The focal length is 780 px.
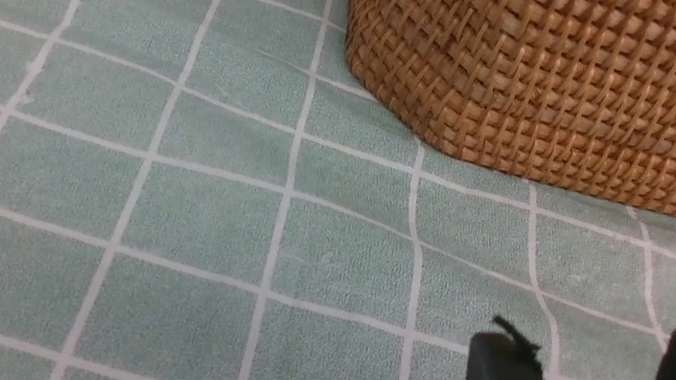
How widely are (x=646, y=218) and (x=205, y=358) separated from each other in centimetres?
20.4

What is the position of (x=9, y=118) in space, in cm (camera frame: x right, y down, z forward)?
(-10.5, -2.3, 24.6)

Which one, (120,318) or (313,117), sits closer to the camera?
(120,318)

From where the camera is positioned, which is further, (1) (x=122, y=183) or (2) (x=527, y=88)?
(2) (x=527, y=88)

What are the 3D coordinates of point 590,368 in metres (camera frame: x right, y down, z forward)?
(0.082, 0.058, 0.263)

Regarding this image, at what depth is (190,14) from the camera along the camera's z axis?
318 millimetres

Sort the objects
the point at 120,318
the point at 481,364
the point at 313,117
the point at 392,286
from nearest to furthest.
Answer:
1. the point at 481,364
2. the point at 120,318
3. the point at 392,286
4. the point at 313,117

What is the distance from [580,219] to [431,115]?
0.073 metres

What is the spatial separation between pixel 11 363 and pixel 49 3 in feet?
0.499

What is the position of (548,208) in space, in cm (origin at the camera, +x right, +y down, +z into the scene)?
(8.3, 0.7, 31.5)

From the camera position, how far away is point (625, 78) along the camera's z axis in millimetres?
284

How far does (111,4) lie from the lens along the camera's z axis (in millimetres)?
303

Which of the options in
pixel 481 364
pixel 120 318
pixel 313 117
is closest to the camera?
pixel 481 364

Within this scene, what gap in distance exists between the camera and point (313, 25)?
344 millimetres

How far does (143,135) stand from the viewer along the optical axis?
262mm

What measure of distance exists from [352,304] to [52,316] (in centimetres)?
9.0

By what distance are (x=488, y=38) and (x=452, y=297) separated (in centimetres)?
9.0

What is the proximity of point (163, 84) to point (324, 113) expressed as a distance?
6.3 cm

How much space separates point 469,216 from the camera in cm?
29.5

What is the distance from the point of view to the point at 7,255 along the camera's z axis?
213mm

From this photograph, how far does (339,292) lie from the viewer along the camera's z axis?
24.6 centimetres

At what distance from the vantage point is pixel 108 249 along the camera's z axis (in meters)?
0.226

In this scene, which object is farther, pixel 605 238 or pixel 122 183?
pixel 605 238
